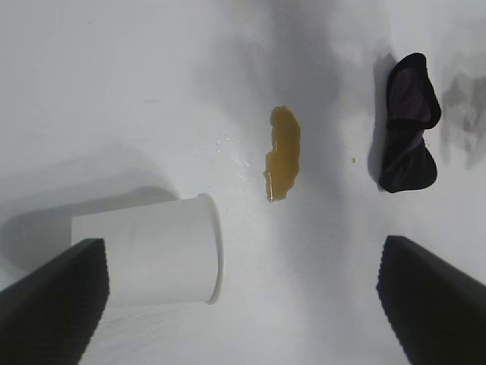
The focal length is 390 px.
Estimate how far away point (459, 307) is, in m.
0.084
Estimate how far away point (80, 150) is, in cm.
23.4
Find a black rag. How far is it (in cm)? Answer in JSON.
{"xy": [405, 121], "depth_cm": 33.6}
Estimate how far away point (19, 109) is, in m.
0.216
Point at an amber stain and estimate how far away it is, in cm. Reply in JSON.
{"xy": [284, 151], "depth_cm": 31.4}
